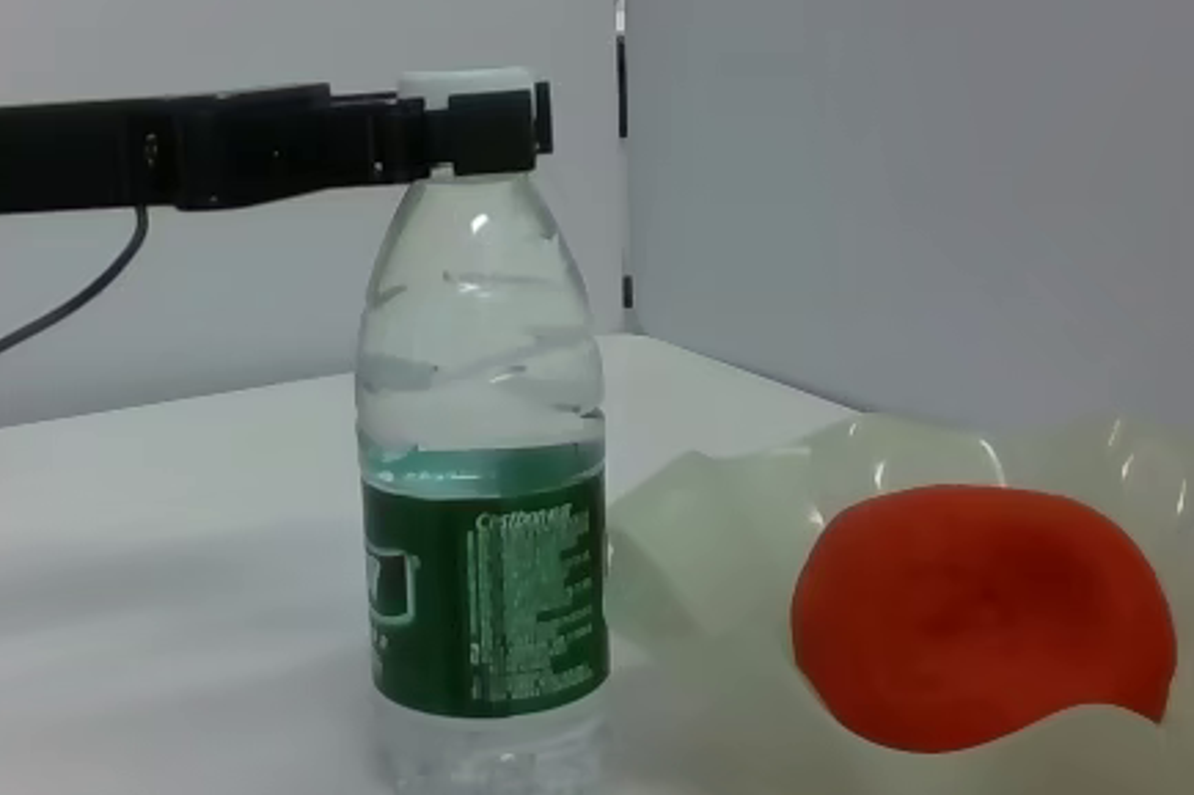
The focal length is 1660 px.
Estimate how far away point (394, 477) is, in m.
0.386
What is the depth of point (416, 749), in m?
0.404
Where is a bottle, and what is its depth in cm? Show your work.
Pixel: (480, 375)
Endpoints: (363, 499), (600, 489)
Size in the image = √((600 − 363)² + (499 − 489)²) = 237 px
Actual size ≈ 5.6 cm
Depth = focal length × actual size ÷ size in the image = 1660 × 5.6 ÷ 237 = 39.2 cm
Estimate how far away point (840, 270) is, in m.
0.742
